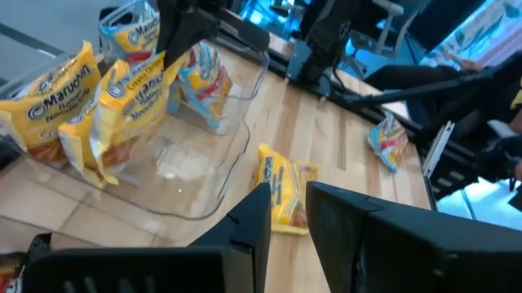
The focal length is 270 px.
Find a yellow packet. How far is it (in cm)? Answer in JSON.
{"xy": [285, 173], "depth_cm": 45.0}
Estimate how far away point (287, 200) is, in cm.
42.0
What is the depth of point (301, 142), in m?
0.57
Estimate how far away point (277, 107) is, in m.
0.61
